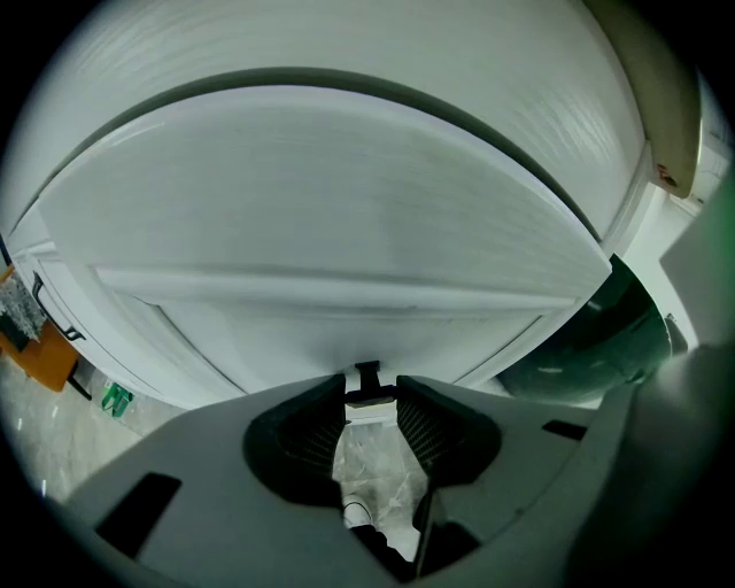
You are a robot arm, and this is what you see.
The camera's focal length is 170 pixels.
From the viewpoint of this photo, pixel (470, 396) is 61 mm away.
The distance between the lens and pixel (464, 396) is 62 mm.
